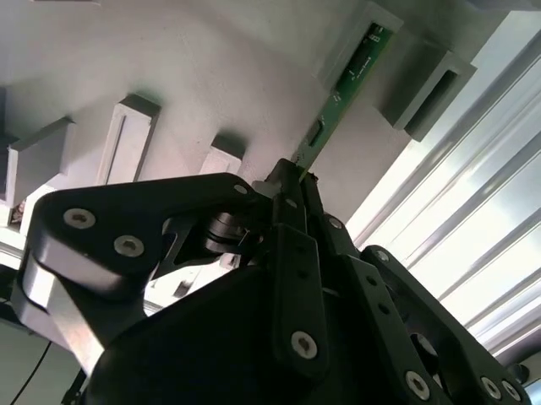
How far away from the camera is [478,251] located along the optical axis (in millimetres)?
211

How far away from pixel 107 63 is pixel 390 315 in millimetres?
156

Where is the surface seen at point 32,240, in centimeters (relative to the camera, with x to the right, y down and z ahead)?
(-4.9, 0.8, 6.8)

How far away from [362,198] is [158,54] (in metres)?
0.126

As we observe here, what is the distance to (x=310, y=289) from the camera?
78 mm

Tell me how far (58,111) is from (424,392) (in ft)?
0.622

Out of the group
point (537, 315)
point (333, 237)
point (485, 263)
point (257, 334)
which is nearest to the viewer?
point (257, 334)

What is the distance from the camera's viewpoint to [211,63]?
0.496 feet

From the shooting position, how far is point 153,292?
0.244 m

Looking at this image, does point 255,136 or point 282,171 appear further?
point 255,136

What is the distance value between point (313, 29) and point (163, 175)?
0.104 meters

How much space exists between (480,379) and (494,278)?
175 millimetres

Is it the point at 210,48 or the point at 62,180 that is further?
the point at 62,180

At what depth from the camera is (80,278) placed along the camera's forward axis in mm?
66

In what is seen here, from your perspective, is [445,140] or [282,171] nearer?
[282,171]

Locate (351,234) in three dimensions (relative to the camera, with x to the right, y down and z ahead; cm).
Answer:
(5.1, 2.1, 20.9)

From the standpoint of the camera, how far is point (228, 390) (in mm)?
57

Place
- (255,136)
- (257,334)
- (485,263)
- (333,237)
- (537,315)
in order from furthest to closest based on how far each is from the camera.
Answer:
(537,315) > (485,263) > (255,136) > (333,237) > (257,334)

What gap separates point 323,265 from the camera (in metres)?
0.109

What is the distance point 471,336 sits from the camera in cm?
9.5

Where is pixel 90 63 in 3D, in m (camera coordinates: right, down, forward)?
(-0.083, -0.064, 0.153)

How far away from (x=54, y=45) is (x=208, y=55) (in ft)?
0.231

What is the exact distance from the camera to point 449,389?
0.274ft
